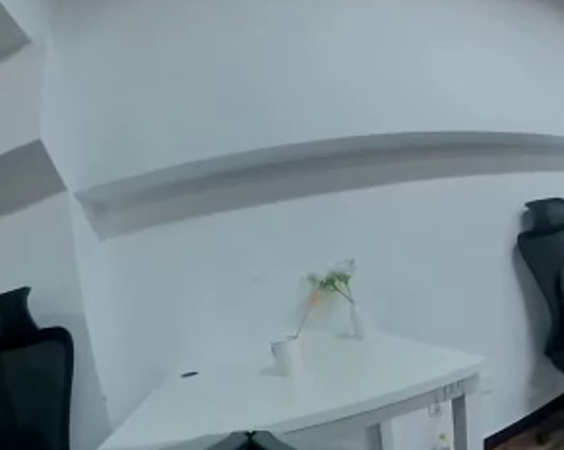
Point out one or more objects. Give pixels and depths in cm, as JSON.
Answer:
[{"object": "thin stick", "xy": [305, 317], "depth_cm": 106.8}]

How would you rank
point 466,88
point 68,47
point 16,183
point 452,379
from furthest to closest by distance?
point 466,88, point 68,47, point 16,183, point 452,379

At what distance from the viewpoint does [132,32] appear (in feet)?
3.733

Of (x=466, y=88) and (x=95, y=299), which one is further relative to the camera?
(x=466, y=88)

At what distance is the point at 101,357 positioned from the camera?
789 mm

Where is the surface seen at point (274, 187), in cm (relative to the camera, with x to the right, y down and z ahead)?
(-3.0, -15.2, 119.1)

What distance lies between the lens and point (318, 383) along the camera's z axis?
609mm

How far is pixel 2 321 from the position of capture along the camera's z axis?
603 millimetres

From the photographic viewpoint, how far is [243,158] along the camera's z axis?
42.82 inches

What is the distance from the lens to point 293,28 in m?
1.235

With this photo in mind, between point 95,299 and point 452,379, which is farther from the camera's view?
point 95,299

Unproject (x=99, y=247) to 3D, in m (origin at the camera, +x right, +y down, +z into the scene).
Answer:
(-0.706, 0.063, 1.015)

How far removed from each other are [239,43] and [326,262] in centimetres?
96.9

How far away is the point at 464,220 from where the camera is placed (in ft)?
4.201

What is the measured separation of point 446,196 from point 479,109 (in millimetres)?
452

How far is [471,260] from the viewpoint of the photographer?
4.049 feet

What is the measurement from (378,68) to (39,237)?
1.488m

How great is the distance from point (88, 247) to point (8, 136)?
48.8 cm
